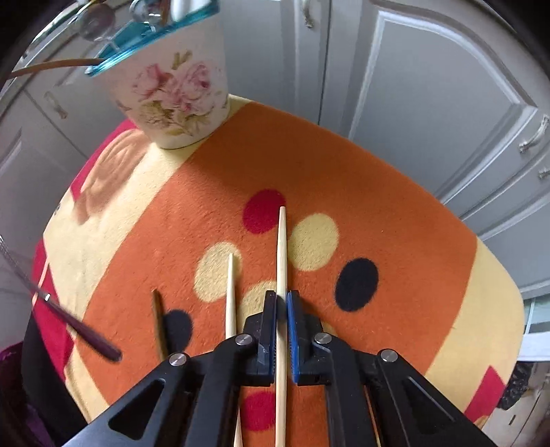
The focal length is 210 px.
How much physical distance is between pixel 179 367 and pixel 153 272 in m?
0.099

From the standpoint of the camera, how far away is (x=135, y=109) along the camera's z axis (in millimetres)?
112

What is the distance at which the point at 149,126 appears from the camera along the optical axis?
136mm

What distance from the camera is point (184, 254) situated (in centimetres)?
14.1

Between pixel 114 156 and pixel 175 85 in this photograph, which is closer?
pixel 175 85

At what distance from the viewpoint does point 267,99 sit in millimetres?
509

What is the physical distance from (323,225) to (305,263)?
2.9cm

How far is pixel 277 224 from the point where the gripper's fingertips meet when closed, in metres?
0.052

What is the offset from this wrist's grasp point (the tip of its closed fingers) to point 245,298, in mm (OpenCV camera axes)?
(-21, -2, 1)

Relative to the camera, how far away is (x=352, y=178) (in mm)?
151

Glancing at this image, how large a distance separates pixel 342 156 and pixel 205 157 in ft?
0.381

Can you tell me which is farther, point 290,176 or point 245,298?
point 290,176

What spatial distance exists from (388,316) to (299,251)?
0.245 feet

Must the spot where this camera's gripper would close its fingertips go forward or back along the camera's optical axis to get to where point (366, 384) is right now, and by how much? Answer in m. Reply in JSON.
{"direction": "back", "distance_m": 0.067}

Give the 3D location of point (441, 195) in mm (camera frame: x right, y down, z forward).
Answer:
(399, -119, 391)

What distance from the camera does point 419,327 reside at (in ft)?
0.379

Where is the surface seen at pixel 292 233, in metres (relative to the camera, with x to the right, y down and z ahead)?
(0.010, -0.007, 0.141)

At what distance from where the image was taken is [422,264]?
0.128 meters

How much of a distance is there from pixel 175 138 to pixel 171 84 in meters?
0.061

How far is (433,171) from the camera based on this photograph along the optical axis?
1.176 ft

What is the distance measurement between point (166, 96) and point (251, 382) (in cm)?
17.9

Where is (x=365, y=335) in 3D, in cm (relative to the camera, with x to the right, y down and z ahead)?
(5.6, 5.8, 11.8)

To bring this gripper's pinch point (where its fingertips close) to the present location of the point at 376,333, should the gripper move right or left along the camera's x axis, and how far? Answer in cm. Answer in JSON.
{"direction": "right", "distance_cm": 6.4}

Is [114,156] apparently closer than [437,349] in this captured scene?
No

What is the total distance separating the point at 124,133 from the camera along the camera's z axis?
196 millimetres
